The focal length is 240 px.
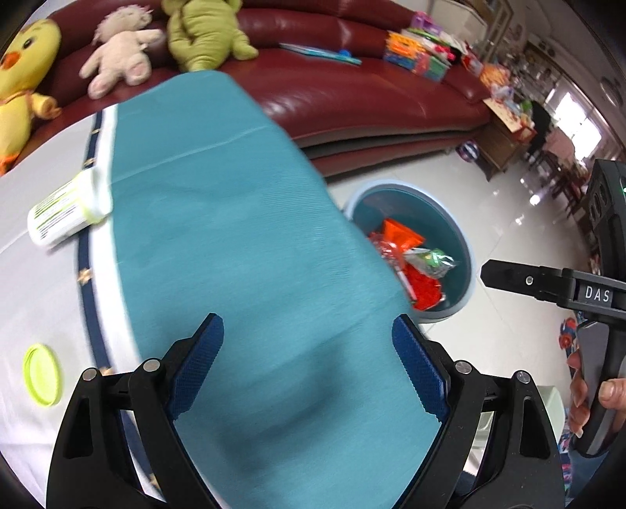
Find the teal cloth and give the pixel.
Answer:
(243, 235)

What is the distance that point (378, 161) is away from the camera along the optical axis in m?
0.870

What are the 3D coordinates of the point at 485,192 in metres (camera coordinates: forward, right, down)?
(1.289, 1.245, -0.436)

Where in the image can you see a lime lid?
(41, 374)

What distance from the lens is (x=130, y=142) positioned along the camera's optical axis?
22.8cm

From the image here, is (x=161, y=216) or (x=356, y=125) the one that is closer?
(x=161, y=216)

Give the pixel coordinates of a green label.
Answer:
(67, 210)

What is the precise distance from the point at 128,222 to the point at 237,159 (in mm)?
128

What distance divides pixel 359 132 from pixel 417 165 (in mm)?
743

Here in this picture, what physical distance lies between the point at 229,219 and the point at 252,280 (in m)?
0.060

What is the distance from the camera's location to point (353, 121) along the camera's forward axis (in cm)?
58.0

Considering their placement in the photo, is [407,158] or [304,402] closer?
[304,402]

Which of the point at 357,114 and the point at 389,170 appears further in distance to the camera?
the point at 389,170

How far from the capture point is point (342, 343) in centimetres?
16.7

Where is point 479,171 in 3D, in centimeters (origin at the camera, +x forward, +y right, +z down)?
(142.8, 134.6, -65.1)

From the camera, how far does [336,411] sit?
14.3cm

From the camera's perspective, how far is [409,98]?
2.297ft

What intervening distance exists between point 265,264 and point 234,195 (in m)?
0.075

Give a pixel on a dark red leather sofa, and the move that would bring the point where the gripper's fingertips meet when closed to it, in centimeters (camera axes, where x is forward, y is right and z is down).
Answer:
(352, 86), offset (44.8, 13.8, -53.4)

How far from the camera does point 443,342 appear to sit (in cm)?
71.4

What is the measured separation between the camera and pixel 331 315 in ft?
0.575
